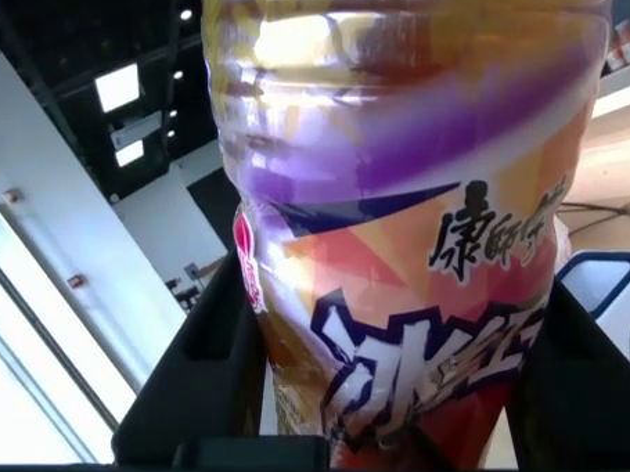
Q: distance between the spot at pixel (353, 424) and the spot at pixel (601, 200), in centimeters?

About 76.6 centimeters.

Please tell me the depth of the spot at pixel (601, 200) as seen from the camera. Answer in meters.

About 0.695 meters.

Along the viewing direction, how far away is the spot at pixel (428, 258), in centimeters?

About 6.6 centimeters.

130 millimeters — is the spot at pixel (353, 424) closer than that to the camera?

Yes.

